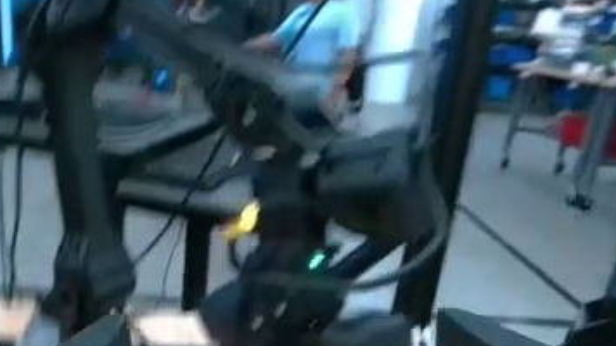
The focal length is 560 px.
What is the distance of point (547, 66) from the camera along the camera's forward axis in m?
5.42

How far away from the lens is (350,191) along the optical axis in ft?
1.26

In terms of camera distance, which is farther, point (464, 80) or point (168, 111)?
point (168, 111)

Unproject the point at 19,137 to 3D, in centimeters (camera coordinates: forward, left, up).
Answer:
(112.9, 61.1, 7.8)

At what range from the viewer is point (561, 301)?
9.771 ft

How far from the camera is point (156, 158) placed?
46.80 inches

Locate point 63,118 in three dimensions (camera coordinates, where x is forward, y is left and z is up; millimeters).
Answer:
(516, 234, 53)

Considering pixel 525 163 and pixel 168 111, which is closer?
pixel 168 111

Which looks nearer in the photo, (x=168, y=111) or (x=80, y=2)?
(x=80, y=2)

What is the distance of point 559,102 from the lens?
18.311 ft

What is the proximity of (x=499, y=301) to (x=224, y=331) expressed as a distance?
107.61 inches

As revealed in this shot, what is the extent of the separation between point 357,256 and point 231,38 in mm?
198

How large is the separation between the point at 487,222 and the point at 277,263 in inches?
153.71

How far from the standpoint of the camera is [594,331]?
2.254 ft

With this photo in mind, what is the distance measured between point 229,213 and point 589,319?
2.058 ft

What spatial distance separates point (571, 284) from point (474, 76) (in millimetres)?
3042

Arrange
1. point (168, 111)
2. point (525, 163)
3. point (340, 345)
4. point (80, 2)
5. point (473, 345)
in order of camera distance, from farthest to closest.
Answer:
point (525, 163) → point (168, 111) → point (80, 2) → point (340, 345) → point (473, 345)

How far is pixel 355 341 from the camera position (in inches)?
14.47

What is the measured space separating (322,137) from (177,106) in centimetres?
113.4

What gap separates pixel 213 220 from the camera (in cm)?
108.9

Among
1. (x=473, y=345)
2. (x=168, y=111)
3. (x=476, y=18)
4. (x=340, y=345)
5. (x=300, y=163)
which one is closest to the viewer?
(x=473, y=345)

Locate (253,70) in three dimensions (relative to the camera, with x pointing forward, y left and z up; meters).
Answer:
(0.415, 0.041, 0.074)

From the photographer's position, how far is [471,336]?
0.10 m
